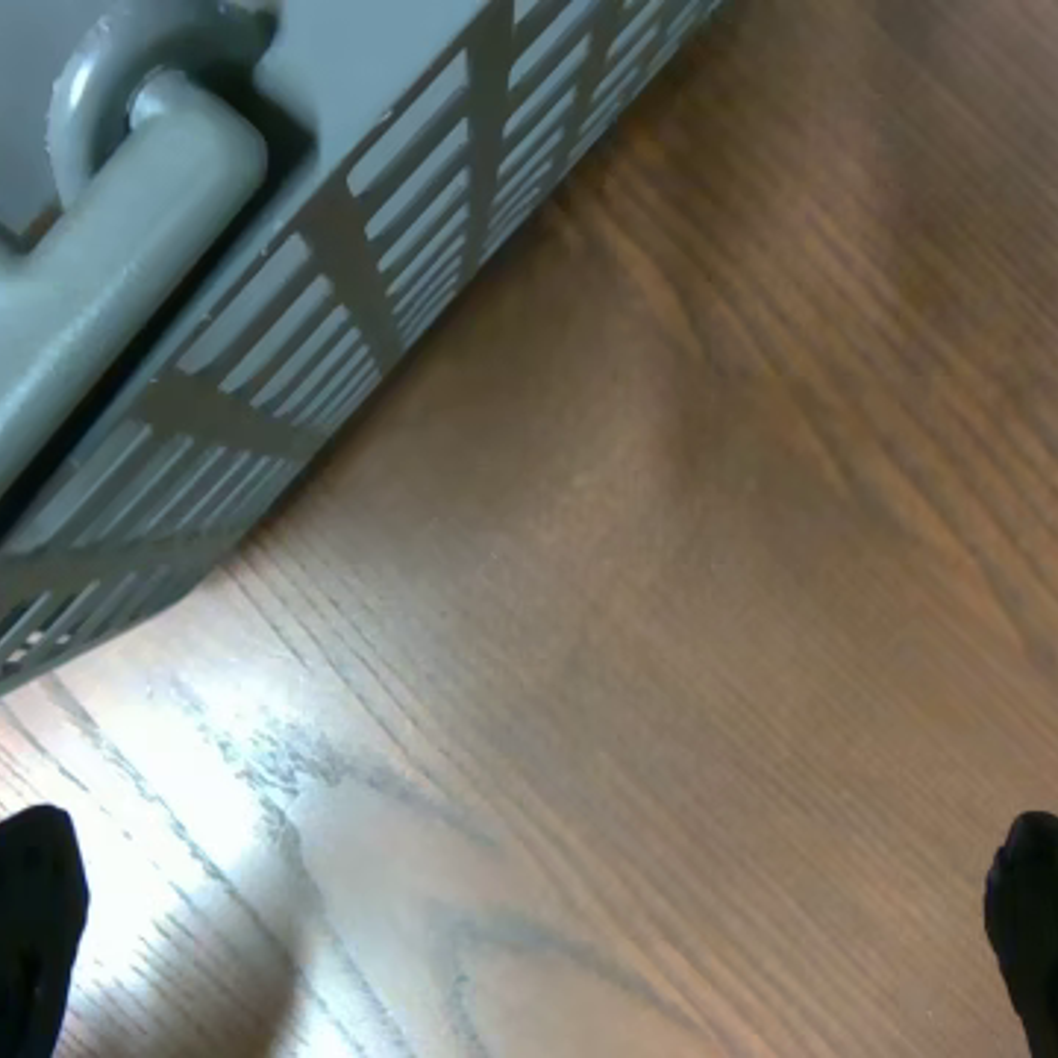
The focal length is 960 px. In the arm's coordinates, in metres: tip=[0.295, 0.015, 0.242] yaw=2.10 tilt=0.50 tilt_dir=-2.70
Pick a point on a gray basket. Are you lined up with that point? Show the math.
Gray basket: pixel (218, 304)
Going straight down, the gripper lands at: (490, 655)
Error right in the picture ≈ -0.040 m
Error up in the picture ≈ 0.065 m
Picture right, in the arm's axes = (cos(yaw), sin(yaw)) = (cos(2.10), sin(2.10)) = (-0.505, 0.863)
Picture up, in the arm's axes = (-sin(yaw), cos(yaw)) = (-0.863, -0.505)
Move = error right × picture right + error up × picture up = -0.040 × (-0.505, 0.863) + 0.065 × (-0.863, -0.505) = (-0.036, -0.067) m
Target = tip + move = (0.295, 0.015) + (-0.036, -0.067) = (0.259, -0.052) m
Length of the move = √((-0.036)² + (-0.067)²) = 0.076 m
Lined up (within 0.02 m)? 0.076 ≥ 0.02, so no
